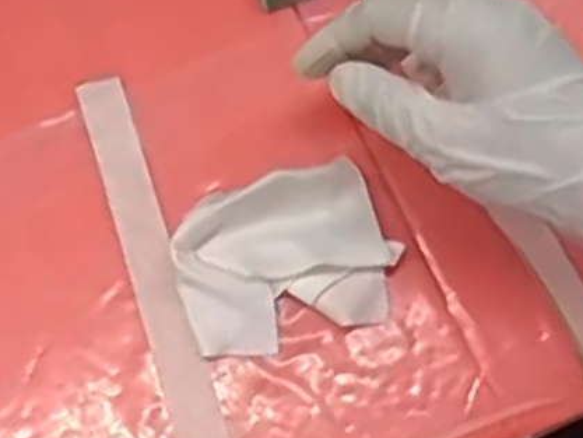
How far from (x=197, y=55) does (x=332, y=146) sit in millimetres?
77

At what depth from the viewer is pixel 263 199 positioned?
0.410m

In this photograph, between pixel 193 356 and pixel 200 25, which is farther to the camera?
pixel 200 25

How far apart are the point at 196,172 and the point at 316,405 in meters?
0.111

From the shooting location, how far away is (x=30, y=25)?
0.444 metres

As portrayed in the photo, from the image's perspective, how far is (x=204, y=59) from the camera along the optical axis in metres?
0.442

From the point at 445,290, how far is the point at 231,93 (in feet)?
0.422

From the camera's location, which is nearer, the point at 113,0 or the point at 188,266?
the point at 188,266

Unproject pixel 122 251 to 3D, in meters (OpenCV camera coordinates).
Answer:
(-0.070, 0.013, 0.406)

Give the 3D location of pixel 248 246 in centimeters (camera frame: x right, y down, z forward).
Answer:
(-1.8, 1.1, 40.0)

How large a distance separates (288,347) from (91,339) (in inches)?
3.07

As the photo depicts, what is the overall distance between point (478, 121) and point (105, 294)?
0.552ft

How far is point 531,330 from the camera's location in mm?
393

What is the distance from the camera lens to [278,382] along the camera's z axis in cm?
38.7

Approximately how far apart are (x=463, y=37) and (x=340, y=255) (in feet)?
0.353

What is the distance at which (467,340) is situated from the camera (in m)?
0.396

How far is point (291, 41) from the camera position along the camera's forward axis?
443 mm

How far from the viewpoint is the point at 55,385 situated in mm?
386

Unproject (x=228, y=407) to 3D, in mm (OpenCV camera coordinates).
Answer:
(-24, 73, 384)

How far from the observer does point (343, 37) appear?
14.31 inches

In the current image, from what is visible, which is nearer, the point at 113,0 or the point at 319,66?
the point at 319,66
